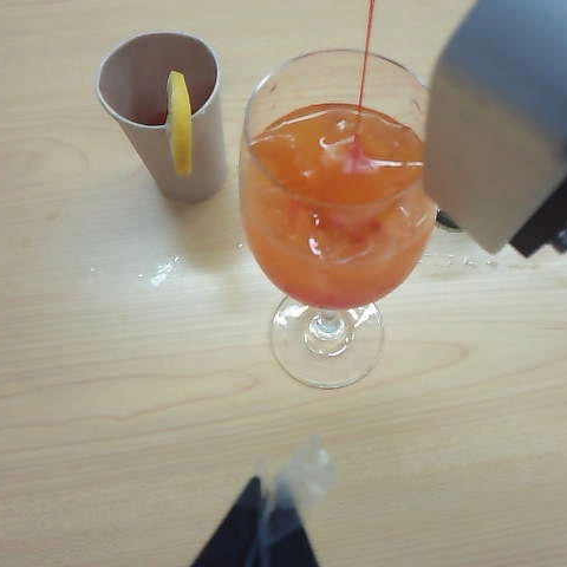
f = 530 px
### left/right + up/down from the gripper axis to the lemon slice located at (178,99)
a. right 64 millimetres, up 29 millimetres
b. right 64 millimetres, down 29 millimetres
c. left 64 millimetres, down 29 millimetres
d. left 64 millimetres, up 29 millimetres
d

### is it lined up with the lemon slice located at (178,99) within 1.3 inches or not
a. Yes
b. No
b

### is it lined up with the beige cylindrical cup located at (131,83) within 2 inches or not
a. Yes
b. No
b

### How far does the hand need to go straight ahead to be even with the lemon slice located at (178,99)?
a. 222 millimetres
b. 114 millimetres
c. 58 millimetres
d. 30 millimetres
a

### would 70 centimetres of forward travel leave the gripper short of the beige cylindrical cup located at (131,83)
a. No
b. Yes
a

